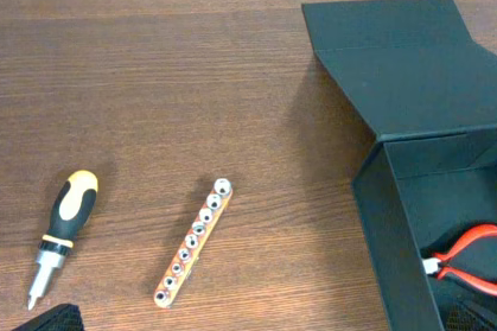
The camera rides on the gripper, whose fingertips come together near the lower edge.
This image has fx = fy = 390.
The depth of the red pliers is 33 centimeters.
